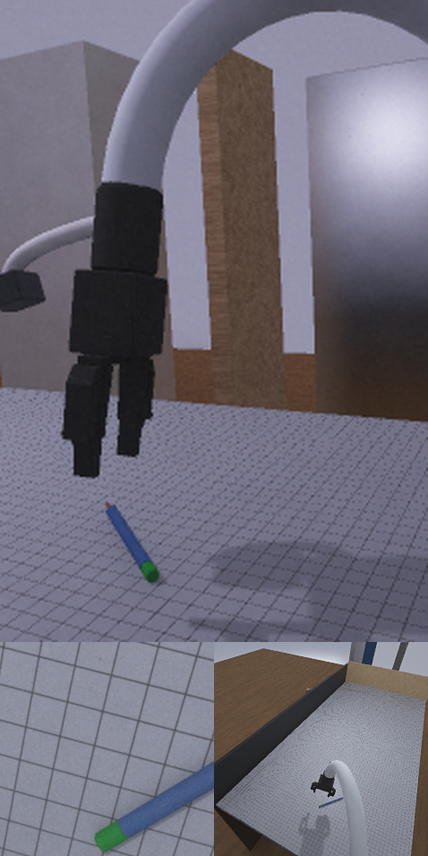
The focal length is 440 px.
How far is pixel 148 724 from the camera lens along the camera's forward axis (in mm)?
196

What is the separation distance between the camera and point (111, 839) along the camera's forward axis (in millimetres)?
203

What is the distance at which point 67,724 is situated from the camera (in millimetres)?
201

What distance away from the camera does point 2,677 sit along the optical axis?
0.199 m

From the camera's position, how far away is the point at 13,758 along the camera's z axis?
0.209 meters

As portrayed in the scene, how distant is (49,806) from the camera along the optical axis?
21.4 cm

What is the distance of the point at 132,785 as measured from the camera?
20.5 cm

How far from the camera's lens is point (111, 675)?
192mm
